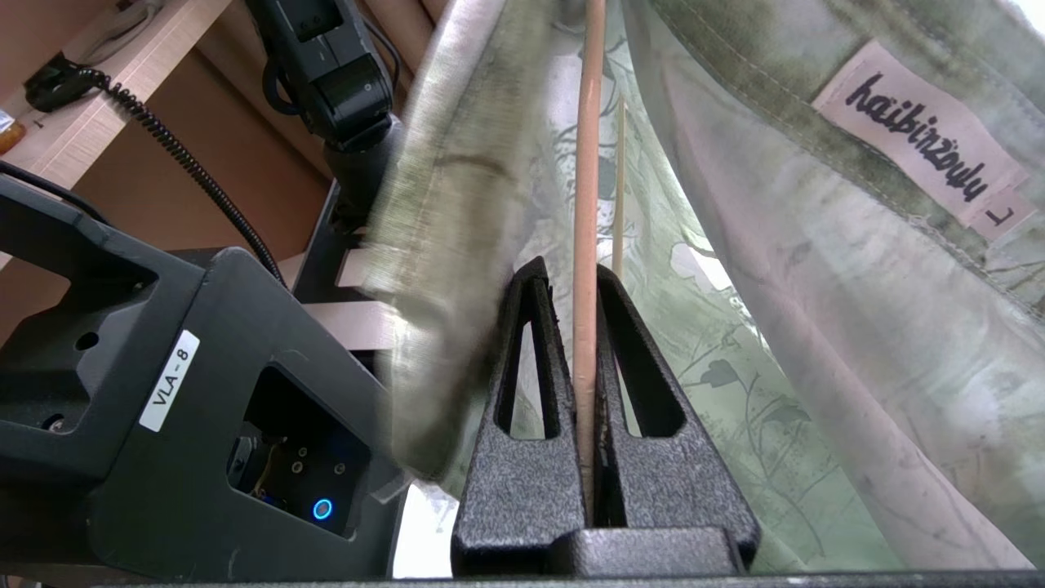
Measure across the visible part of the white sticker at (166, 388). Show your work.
Actual size ≈ 4.1 cm
Edges: (148, 428), (193, 334)
Size in the image = √((193 - 148)² + (428 - 334)²) = 104 px
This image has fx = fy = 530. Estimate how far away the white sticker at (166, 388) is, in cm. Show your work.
Depth = focal length × actual size / size in the image = 530 × 4.1 / 104 = 20.9 cm
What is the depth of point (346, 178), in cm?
53.6
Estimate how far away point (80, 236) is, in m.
0.20
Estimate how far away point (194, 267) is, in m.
0.23
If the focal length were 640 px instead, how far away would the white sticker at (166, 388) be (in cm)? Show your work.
Depth = focal length × actual size / size in the image = 640 × 4.1 / 104 = 25.2 cm
